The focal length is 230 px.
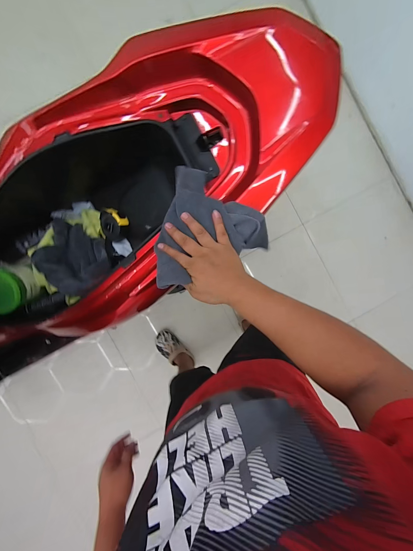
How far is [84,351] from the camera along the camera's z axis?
1.206 meters

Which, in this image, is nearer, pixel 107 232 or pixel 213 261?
pixel 213 261

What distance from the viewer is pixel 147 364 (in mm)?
1200

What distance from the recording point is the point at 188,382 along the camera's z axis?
2.752 feet

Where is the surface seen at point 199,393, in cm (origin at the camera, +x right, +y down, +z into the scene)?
(-1.5, 26.4, 52.4)

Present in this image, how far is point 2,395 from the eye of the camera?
3.507 feet

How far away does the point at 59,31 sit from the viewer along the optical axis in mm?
1183

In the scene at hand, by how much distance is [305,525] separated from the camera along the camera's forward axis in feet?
0.463

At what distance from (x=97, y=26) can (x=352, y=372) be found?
5.903 ft

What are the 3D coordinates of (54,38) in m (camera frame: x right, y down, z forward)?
(-0.769, -1.198, 1.187)

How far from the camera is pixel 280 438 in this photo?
201mm

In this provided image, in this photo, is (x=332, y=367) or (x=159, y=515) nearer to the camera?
(x=159, y=515)

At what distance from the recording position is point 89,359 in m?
1.216

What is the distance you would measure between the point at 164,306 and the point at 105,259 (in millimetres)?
651

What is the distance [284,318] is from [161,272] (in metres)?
0.206

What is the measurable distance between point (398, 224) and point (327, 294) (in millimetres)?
573

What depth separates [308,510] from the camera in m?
0.148

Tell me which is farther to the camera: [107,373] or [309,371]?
[107,373]

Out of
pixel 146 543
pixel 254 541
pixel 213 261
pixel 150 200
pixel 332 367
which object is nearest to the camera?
pixel 254 541

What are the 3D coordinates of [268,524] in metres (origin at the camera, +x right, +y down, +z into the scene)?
(0.040, 0.160, 0.151)

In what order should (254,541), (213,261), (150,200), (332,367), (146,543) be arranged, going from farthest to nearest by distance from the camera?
(150,200) → (213,261) → (332,367) → (146,543) → (254,541)

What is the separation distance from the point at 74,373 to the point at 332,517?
1362 mm

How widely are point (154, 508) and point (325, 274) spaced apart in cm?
120.9
